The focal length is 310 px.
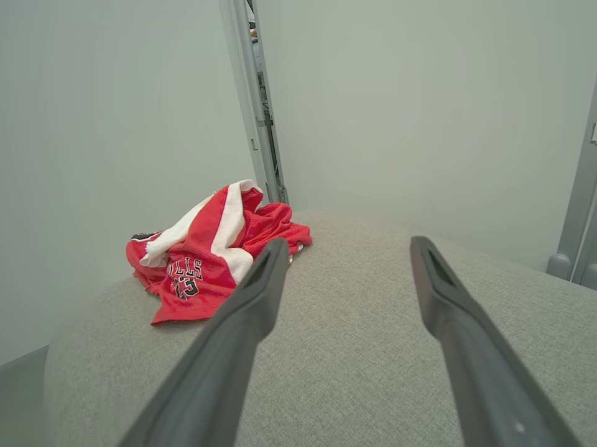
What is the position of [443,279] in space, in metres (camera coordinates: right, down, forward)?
(0.043, 0.017, 0.086)

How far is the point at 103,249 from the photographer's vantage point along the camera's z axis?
837 millimetres

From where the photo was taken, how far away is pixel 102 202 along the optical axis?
2.652 ft

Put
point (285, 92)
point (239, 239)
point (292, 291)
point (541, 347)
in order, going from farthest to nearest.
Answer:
point (285, 92) → point (239, 239) → point (292, 291) → point (541, 347)

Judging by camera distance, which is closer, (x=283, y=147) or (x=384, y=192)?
(x=384, y=192)

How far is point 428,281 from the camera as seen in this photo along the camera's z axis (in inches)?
3.33

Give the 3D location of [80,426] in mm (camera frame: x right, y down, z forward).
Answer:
(-195, 183, 289)

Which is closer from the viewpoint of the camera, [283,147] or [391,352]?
[391,352]

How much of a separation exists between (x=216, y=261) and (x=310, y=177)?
0.813 metres

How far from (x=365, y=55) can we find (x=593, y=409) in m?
0.834

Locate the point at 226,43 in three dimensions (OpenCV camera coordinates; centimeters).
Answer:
(-19.7, -49.7, 85.8)

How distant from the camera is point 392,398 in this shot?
0.228 m

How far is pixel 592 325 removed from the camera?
0.255 meters

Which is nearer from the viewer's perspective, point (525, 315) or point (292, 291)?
point (525, 315)

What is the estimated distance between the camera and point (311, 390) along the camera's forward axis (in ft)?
0.824

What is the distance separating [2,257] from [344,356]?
84.5cm

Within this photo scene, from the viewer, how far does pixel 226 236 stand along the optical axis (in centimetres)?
42.7

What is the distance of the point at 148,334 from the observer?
36.4cm

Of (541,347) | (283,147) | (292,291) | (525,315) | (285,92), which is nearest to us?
(541,347)

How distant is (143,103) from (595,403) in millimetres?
953

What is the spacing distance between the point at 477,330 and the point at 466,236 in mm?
761

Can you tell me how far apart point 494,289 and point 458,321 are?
0.312 meters

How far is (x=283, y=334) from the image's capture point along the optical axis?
12.35 inches
